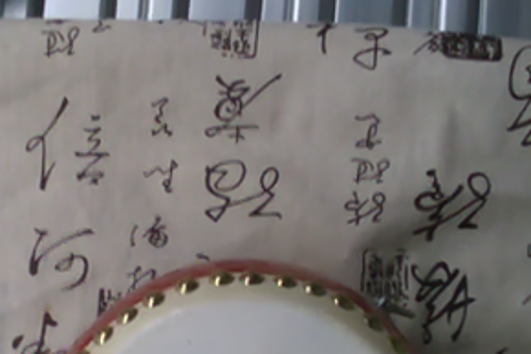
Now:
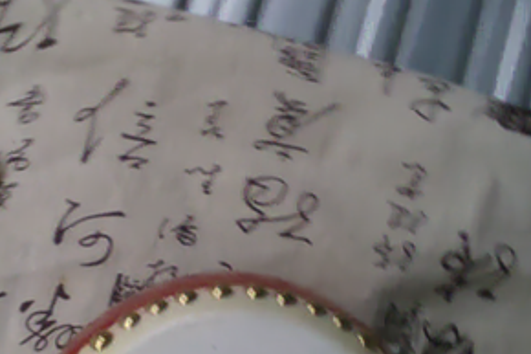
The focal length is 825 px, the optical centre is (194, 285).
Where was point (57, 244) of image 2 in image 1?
[34, 275]
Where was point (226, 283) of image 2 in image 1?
[192, 277]
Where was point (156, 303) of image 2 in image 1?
[126, 313]
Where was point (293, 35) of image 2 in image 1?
[223, 16]
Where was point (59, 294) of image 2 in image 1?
[47, 322]
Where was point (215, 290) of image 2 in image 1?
[182, 287]
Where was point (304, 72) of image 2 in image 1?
[240, 51]
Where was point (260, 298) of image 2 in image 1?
[227, 284]
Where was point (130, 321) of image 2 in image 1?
[104, 336]
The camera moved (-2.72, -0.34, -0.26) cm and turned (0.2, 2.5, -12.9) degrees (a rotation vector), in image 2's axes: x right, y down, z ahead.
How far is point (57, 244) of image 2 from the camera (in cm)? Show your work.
In image 1: (34, 275)
Lens distortion: small
Without the rotation = (34, 275) rotated by (-0.2, -2.5, 12.9) degrees = (3, 238)
Shift in x = 3 - 57 = -54 px
Pixels from centre = 3 - 194 = -191 px
Depth = (focal length · move right - pixels from centre · move ahead) / shift = (825 · (-2.72) - (-191) · (-0.26)) / (-54) = (-2244 - 49.66) / (-54) = -2293.66 / (-54) = 42.5 cm
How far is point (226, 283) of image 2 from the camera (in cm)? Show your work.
In image 1: (192, 277)
Lens distortion: small
Without the rotation = (192, 277) rotated by (-0.2, -2.5, 12.9) degrees = (158, 276)
Shift in x = 158 - 226 = -68 px
Pixels from centre = 158 - 194 = -36 px
Depth = (focal length · move right - pixels from centre · move ahead) / shift = (825 · (-2.72) - (-36) · (-0.26)) / (-68) = (-2244 - 9.36) / (-68) = -2253.36 / (-68) = 33.1 cm
